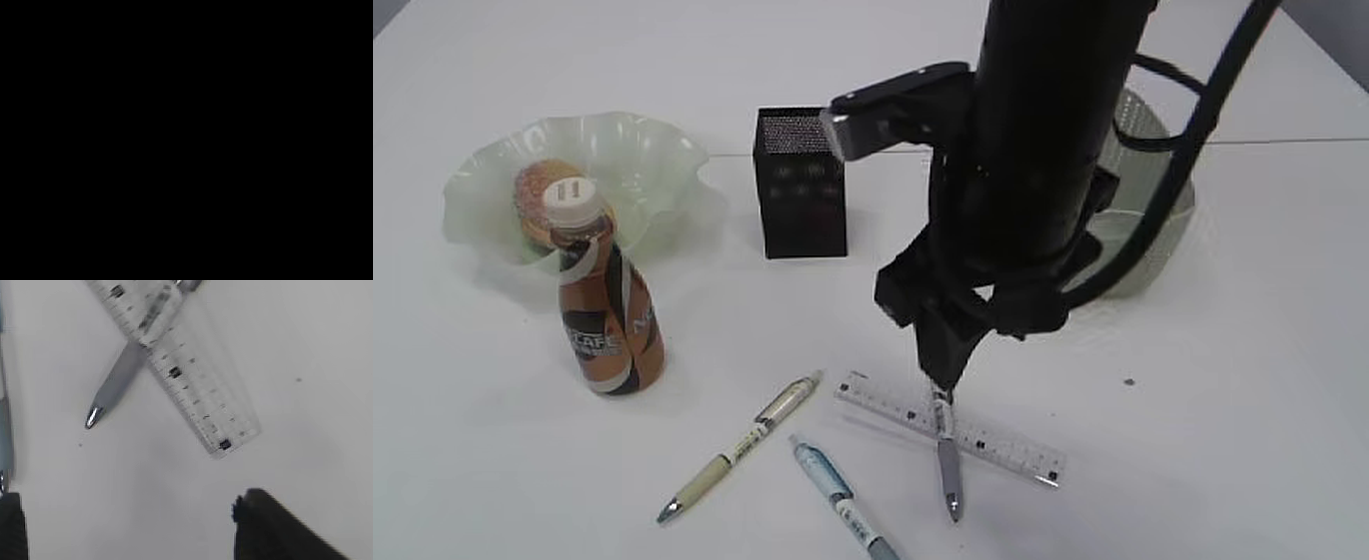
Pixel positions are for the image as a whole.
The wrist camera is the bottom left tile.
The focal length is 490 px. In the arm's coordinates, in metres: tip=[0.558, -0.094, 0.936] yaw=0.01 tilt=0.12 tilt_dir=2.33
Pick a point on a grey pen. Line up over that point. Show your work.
Grey pen: at (163, 298)
Spot straight below the gripper: (145, 362)
Error right in the image ≈ 0.008 m
Error up in the image ≈ 0.032 m
Image right, in the arm's axes = (cos(yaw), sin(yaw)) = (cos(0.01), sin(0.01)) = (1.000, 0.010)
Image up, in the arm's axes = (-sin(yaw), cos(yaw)) = (-0.010, 1.000)
Move = error right · image right + error up · image up = 0.008 · (1.000, 0.010) + 0.032 · (-0.010, 1.000) = (0.008, 0.032) m
New position = tip + move = (0.558, -0.094) + (0.008, 0.032) = (0.566, -0.062) m
Length of the move = √(0.008² + 0.032²) = 0.033 m
Already lined up (within 0.02 m)? 0.033 ≥ 0.02, so no
